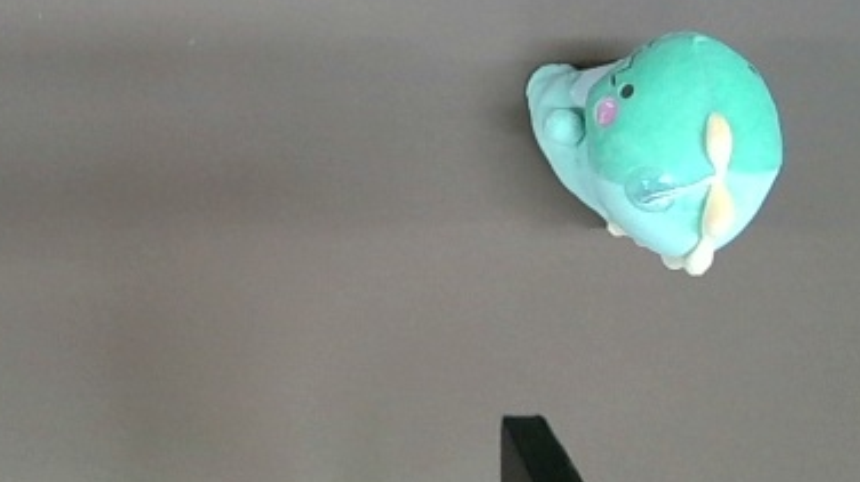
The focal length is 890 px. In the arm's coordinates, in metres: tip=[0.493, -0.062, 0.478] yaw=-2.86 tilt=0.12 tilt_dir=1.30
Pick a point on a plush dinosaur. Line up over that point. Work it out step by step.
Plush dinosaur: pixel (664, 138)
Where the gripper would land: (321, 49)
Gap right in the image ~ 0.185 m
Gap up in the image ~ -0.021 m
Image right, in the arm's axes = (cos(yaw), sin(yaw)) = (cos(-2.86), sin(-2.86)) = (-0.961, -0.278)
Image up, in the arm's axes = (-sin(yaw), cos(yaw)) = (0.278, -0.961)
Move = gap right * image right + gap up * image up = 0.185 * (-0.961, -0.278) + (-0.021) * (0.278, -0.961) = (-0.184, -0.031) m
New position = tip + move = (0.493, -0.062) + (-0.184, -0.031) = (0.309, -0.093) m
Length of the move = sqrt((-0.184)**2 + (-0.031)**2) = 0.187 m
Lined up before moving (within 0.02 m)? 0.187 >= 0.02, so no
